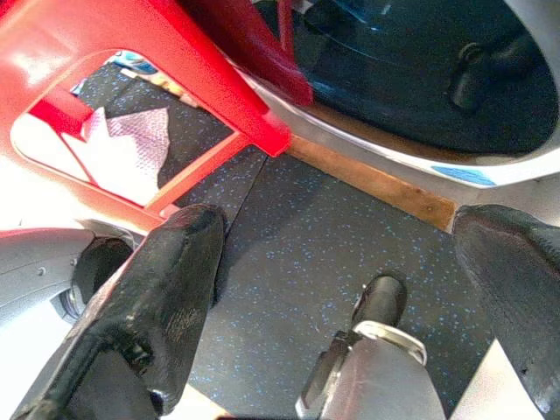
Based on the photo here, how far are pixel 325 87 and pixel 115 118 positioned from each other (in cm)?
45.8

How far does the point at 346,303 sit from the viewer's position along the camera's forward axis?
2.001 feet

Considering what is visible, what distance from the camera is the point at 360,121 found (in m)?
0.570

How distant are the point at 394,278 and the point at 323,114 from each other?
0.985 ft

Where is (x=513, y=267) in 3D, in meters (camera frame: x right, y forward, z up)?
(0.049, 0.076, -0.013)

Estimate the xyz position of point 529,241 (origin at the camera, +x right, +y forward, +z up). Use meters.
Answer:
(0.049, 0.070, -0.007)

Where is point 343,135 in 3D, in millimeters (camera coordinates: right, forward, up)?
(107, 625, 122)

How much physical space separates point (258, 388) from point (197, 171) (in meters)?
0.398

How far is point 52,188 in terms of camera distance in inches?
14.96

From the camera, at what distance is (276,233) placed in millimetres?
648

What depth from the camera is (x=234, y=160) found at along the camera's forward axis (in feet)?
2.234

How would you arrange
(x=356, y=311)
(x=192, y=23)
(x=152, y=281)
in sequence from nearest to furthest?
(x=152, y=281)
(x=192, y=23)
(x=356, y=311)

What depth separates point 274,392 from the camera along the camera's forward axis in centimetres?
62.4

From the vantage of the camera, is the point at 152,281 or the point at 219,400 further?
the point at 219,400

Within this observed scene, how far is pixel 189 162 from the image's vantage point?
2.296 feet

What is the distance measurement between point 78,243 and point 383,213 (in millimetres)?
462

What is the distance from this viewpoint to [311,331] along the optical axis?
2.028 feet

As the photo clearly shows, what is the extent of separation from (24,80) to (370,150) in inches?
21.74

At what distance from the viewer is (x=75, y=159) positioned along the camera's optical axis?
1.926ft

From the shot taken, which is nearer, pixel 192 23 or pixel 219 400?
pixel 192 23

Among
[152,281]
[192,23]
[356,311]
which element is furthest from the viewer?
[356,311]

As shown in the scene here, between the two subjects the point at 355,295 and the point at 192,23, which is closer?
the point at 192,23

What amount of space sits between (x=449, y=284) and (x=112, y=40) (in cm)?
57.2
